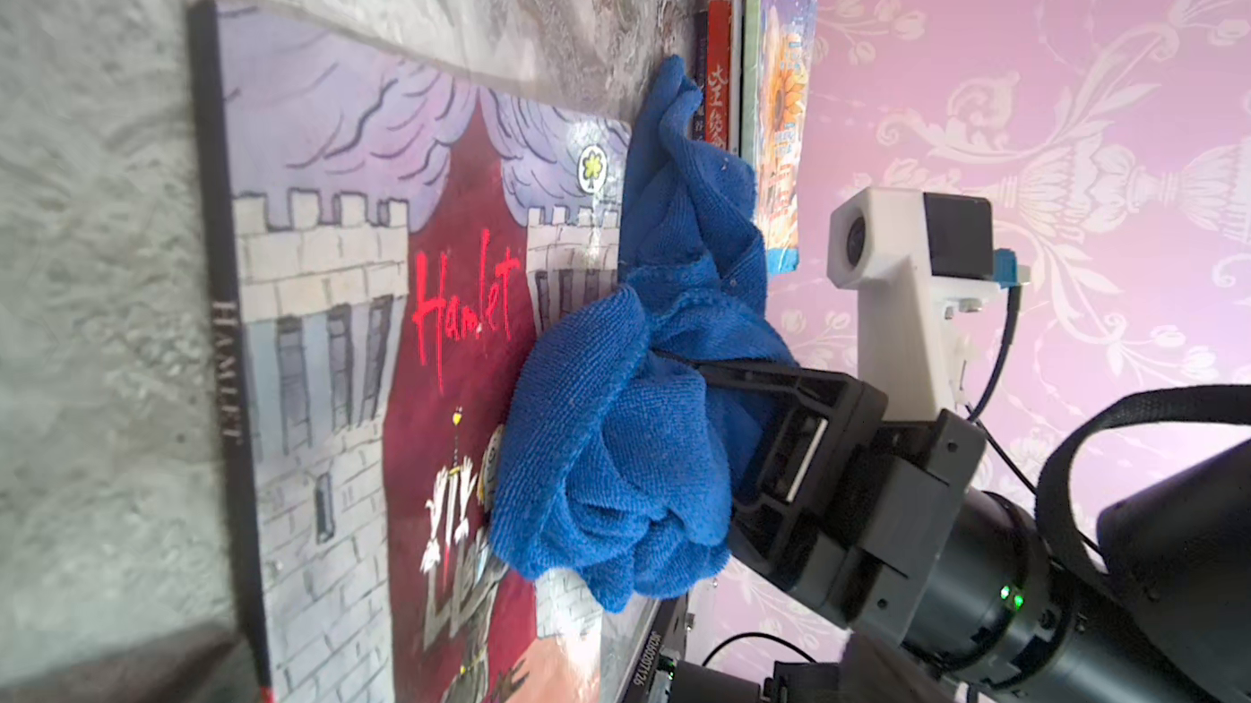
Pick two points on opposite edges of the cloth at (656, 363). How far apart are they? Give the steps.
Real size ≈ 15.9 cm
Edge pixels: (587, 583), (724, 151)
Apparent size = √((724 - 587)² + (583 - 151)²) = 453 px
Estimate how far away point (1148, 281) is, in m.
0.49
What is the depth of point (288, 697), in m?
0.11
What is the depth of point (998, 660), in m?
0.19
